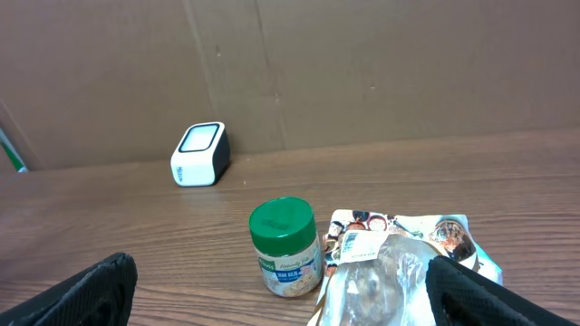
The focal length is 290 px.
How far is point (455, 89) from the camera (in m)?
0.531
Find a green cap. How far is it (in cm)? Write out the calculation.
Location: (283, 225)
Edge pixels: (250, 232), (313, 221)
Size in pixels = √((313 - 250)² + (232 - 221)²) = 64 px
True size ≈ 6.1 cm
Distance = focal length · true size / size in pixels = 290 · 6.1 / 64 = 27.6 cm
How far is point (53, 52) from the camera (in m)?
0.679
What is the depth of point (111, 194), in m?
0.606
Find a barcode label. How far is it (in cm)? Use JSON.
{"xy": [363, 241], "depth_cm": 28.2}
